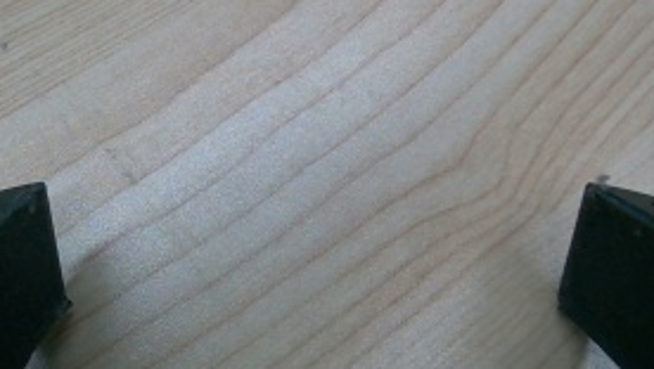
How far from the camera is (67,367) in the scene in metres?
0.086

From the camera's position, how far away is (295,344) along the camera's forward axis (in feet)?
0.304

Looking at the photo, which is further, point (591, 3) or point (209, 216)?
point (591, 3)

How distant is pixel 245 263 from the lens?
9.8 centimetres

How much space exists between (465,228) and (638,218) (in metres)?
0.035

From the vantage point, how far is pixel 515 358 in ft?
0.315

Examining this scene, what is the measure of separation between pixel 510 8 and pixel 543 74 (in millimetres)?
20

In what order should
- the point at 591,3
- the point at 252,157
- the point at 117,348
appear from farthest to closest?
the point at 591,3, the point at 252,157, the point at 117,348

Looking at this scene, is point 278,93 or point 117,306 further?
point 278,93

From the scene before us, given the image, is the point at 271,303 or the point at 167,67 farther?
the point at 167,67

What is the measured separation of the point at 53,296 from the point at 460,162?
8.4cm

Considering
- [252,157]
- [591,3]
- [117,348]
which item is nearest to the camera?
[117,348]

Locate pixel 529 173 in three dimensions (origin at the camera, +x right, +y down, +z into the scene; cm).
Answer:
(4.2, -0.2, 11.4)

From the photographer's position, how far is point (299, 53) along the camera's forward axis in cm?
12.2

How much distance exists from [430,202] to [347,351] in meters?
0.035

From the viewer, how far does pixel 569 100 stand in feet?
0.405

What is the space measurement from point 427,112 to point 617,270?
0.053 m

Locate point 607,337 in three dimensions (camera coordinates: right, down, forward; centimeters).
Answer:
(4.3, 2.4, 8.2)

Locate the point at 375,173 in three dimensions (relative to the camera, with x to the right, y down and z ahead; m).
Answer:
(0.010, -0.002, 0.110)

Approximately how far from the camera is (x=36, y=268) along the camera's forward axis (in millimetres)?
73

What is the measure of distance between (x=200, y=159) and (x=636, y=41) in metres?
0.108

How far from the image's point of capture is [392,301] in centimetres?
9.8

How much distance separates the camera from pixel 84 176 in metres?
0.103
